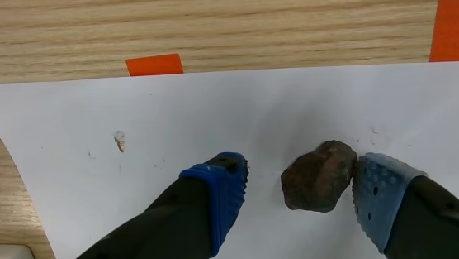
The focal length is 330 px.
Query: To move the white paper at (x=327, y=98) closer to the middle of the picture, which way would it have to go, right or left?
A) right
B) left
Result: B
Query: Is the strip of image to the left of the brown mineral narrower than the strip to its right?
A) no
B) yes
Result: A
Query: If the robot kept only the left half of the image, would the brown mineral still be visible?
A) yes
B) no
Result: B
